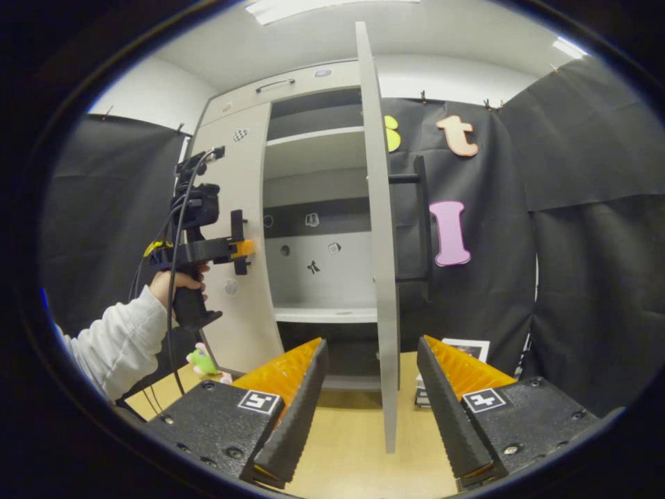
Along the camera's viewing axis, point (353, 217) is 0.716m out.
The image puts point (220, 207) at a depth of 0.459m.
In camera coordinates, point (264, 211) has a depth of 0.774m.
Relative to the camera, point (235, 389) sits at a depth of 0.072m.
